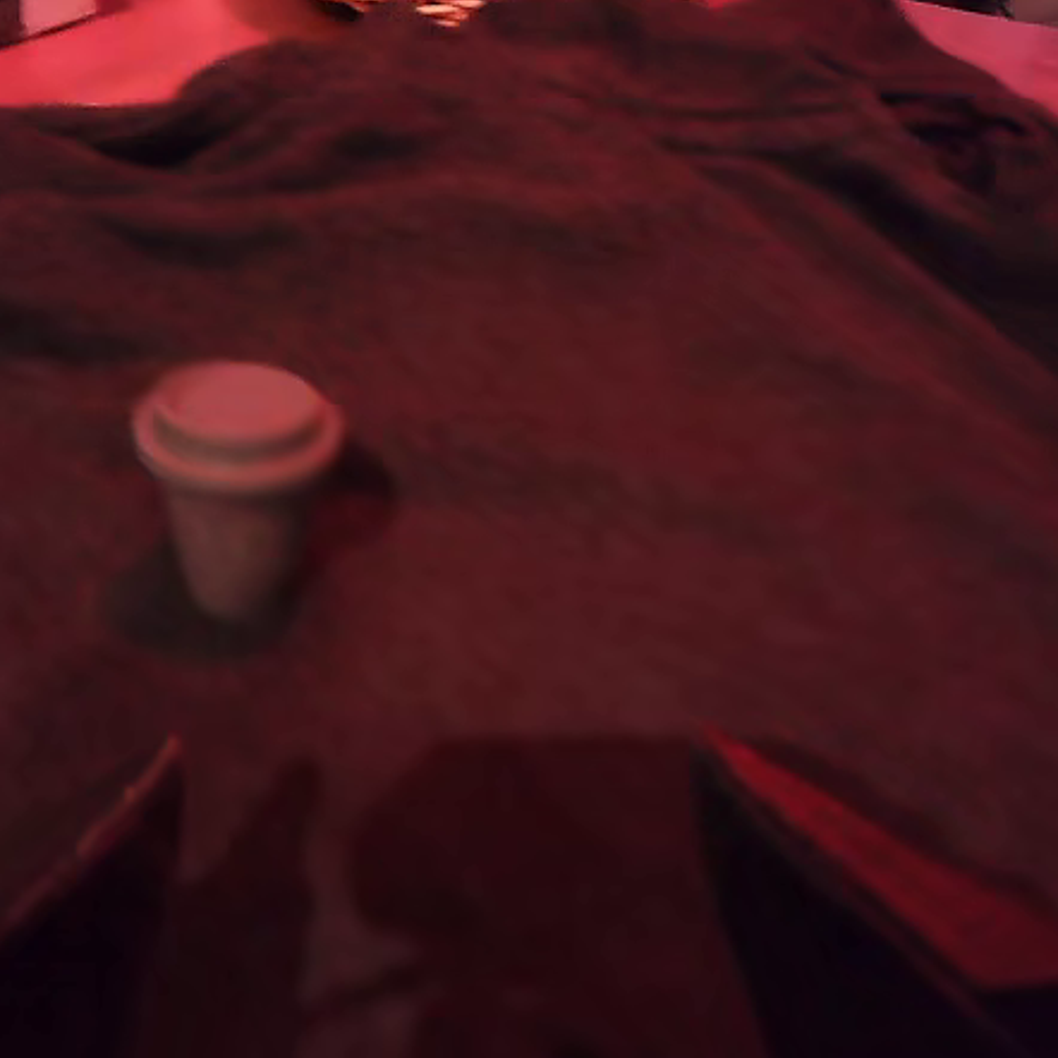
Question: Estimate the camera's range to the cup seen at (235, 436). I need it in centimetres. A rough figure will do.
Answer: Roughly 18 cm.

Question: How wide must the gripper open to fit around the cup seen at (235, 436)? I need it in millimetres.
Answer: Roughly 31 mm.

